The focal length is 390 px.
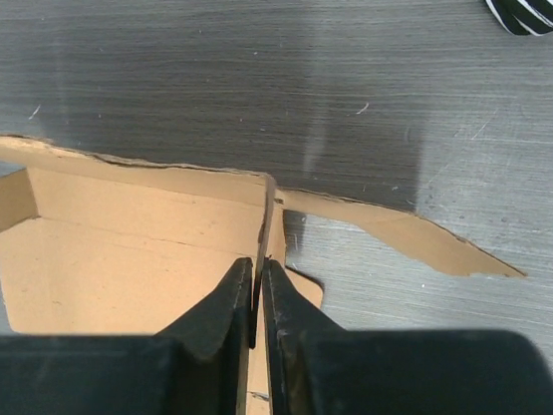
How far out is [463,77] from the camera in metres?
0.30

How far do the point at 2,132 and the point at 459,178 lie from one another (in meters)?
0.48

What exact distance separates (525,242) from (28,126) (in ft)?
1.65

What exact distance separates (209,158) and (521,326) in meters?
0.32

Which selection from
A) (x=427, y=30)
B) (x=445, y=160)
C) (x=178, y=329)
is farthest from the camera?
(x=445, y=160)

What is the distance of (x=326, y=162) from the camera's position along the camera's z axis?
34.9cm

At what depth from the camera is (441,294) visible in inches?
14.25

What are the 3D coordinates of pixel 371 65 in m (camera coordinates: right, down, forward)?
(0.075, -0.113, 0.315)

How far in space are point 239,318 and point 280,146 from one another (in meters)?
0.27

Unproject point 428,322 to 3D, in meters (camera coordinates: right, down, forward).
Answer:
(0.145, 0.110, 0.374)

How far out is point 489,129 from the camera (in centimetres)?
31.0

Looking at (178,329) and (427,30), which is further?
(427,30)

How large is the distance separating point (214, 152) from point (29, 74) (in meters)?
0.22

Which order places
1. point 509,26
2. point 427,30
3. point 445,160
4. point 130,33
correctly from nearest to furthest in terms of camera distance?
point 509,26 < point 427,30 < point 445,160 < point 130,33

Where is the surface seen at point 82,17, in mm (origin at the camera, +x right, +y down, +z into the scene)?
(-184, -179, 363)

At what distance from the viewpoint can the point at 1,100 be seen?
416 millimetres

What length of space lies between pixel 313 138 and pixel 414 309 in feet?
0.62

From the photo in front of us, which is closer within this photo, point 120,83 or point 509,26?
point 509,26

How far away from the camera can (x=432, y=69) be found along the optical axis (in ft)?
1.00

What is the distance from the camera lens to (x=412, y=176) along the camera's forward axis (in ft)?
1.10

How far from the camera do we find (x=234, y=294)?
0.10m

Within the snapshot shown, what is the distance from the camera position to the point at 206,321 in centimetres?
8.4
